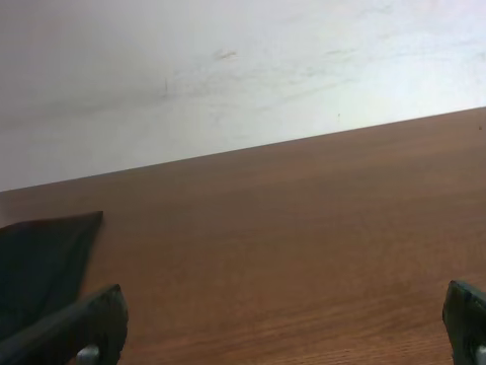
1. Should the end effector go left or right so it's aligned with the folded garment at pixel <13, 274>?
Left.
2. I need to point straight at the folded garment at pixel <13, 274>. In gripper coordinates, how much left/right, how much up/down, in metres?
Left by 0.310 m, then down by 0.183 m.
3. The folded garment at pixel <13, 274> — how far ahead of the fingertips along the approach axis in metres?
Roughly 0.214 m.
